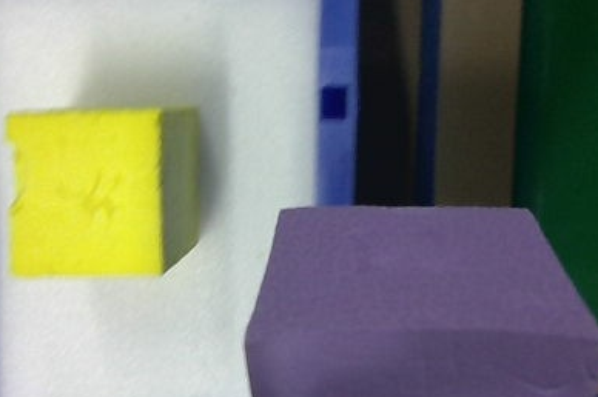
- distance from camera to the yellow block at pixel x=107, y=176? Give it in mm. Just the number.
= 267
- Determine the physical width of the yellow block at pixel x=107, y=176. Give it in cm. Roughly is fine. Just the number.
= 7
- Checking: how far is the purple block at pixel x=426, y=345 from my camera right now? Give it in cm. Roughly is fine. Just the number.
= 12
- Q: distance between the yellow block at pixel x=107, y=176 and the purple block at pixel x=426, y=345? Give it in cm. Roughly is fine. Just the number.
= 18
